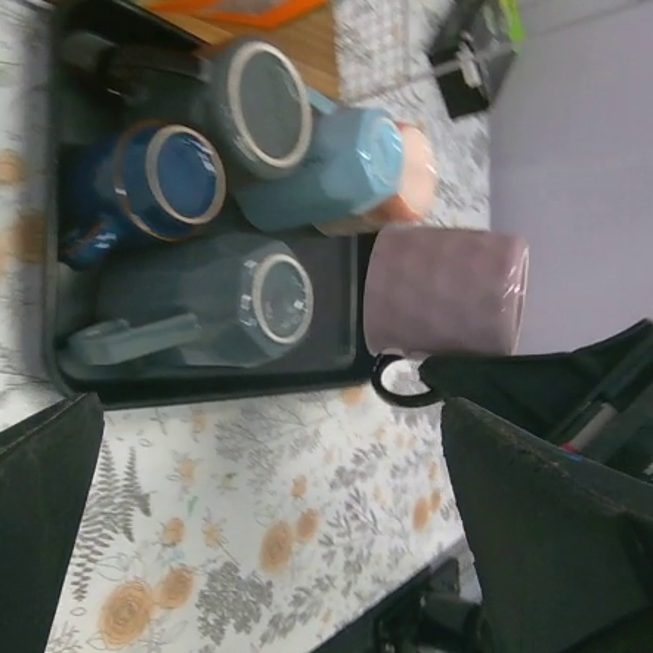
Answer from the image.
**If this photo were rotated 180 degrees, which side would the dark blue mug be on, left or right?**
right

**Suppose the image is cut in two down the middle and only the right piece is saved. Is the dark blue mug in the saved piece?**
no

